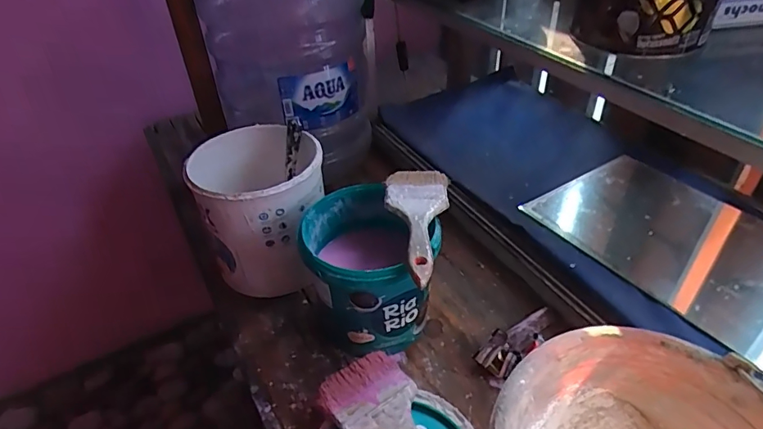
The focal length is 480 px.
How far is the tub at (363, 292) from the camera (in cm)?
61.1
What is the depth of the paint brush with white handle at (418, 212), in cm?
55.1
